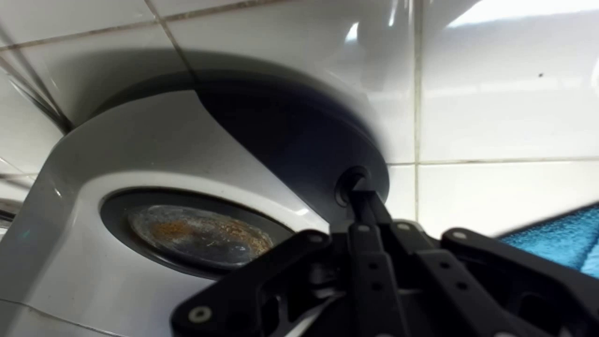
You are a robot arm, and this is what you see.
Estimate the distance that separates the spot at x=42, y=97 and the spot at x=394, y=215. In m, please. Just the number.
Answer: 0.254
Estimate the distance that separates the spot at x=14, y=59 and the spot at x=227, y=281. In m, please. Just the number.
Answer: 0.194
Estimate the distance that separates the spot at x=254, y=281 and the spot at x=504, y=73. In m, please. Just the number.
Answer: 0.135
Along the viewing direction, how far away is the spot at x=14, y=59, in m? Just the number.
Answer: 0.193
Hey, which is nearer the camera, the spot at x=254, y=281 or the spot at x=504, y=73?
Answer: spot at x=254, y=281
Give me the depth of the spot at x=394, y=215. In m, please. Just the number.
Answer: 0.265
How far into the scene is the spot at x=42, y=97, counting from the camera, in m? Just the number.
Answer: 0.218
